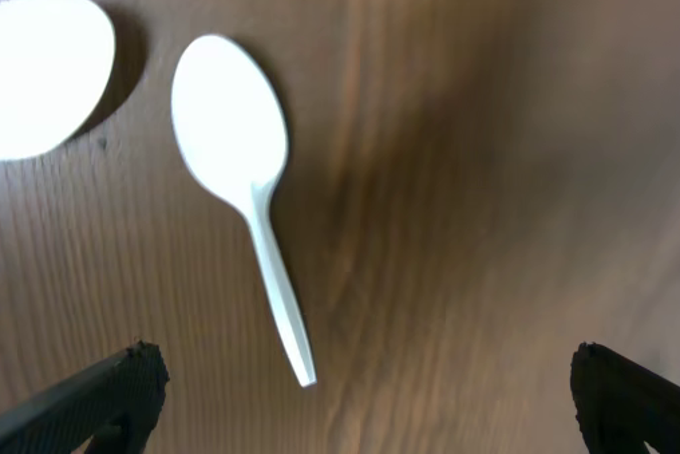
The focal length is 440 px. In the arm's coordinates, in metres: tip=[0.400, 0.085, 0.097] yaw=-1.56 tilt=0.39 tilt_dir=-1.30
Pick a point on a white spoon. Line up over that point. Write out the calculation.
White spoon: at (228, 114)
Going straight down, the gripper lands at: (272, 213)
Offset right in the picture ≈ -0.015 m
Offset up in the picture ≈ 0.042 m
Picture right, in the arm's axes = (cos(yaw), sin(yaw)) = (cos(-1.56), sin(-1.56)) = (0.011, -1.000)
Picture up, in the arm's axes = (-sin(yaw), cos(yaw)) = (1.000, 0.011)
Move = offset right × picture right + offset up × picture up = -0.015 × (0.011, -1.000) + 0.042 × (1.000, 0.011) = (0.042, 0.015) m
New position = tip + move = (0.400, 0.085) + (0.042, 0.015) = (0.442, 0.100) m
Length of the move = √(0.042² + 0.015²) = 0.045 m
Lined up before moving (within 0.02 m)? 0.045 ≥ 0.02, so no
